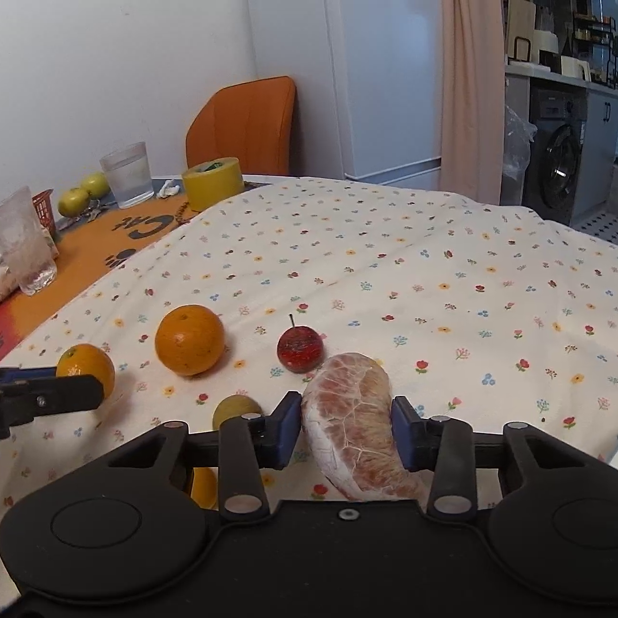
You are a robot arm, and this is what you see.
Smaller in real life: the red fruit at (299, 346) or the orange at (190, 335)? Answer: the red fruit
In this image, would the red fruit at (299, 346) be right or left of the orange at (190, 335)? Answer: right
